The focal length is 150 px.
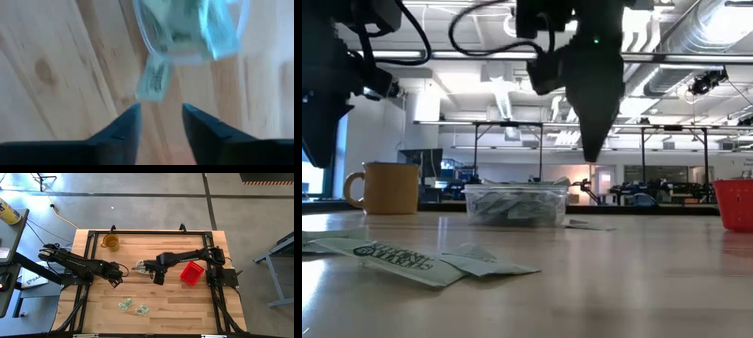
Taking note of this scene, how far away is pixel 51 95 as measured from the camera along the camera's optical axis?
18.4 centimetres

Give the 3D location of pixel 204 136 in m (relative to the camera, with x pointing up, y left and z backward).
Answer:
(-0.026, -0.027, -0.072)

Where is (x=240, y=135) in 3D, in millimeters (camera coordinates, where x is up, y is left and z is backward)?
(-22, -38, -61)

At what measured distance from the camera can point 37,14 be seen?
156 millimetres

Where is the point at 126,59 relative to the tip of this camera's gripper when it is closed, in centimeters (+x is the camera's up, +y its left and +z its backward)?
(4.6, 3.6, -6.7)

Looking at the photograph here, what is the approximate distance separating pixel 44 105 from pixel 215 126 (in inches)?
7.94

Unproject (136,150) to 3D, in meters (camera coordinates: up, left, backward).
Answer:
(-0.040, 0.007, -0.087)

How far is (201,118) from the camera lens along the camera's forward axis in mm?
78

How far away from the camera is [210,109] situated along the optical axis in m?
0.202

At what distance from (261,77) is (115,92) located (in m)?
0.190

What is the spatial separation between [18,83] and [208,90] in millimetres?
235

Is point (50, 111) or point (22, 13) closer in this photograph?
point (22, 13)

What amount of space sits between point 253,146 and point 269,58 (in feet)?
0.634

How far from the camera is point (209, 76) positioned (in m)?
0.188

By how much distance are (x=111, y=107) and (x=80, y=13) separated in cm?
11.5

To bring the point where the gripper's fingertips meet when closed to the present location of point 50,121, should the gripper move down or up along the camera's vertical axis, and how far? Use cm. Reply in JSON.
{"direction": "down", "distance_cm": 3.2}

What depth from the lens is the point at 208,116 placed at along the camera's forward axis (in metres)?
0.082

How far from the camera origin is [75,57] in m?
0.172

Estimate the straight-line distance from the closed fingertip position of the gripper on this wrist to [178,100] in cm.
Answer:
9.1

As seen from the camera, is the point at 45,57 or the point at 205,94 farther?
the point at 205,94

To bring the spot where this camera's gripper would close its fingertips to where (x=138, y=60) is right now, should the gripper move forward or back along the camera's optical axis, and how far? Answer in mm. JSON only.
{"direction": "forward", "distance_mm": 68}

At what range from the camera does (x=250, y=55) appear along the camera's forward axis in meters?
0.183

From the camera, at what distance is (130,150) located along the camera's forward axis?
0.236 ft

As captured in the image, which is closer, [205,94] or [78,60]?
[78,60]

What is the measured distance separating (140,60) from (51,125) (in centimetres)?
14.7
